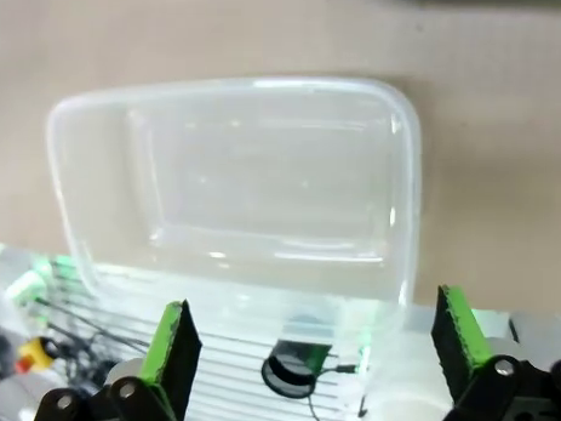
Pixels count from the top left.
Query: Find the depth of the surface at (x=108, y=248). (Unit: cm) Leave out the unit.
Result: 45.8
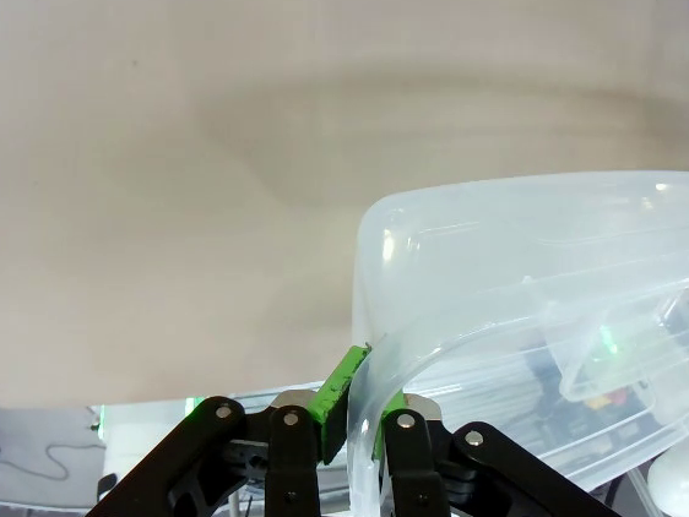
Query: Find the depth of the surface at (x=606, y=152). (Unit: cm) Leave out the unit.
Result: 34.1
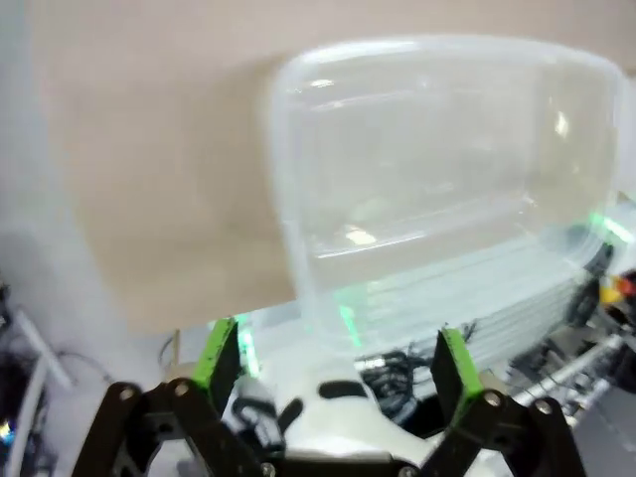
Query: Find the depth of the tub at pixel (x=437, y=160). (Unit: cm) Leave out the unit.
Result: 31.8
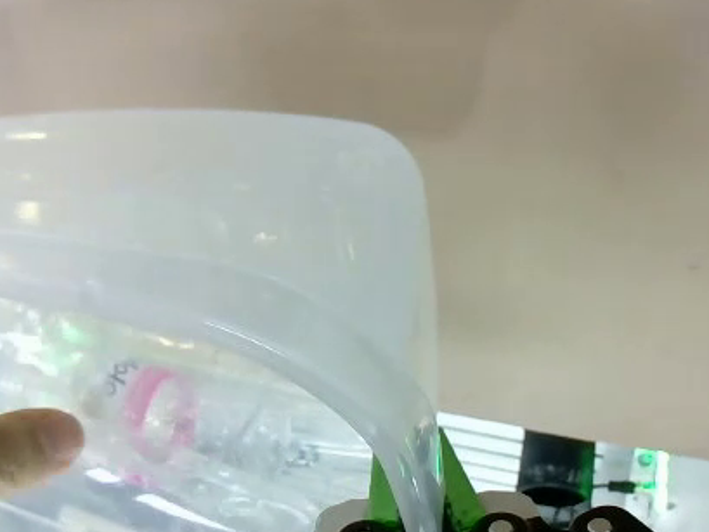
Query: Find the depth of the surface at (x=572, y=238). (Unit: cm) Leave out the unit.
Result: 31.9
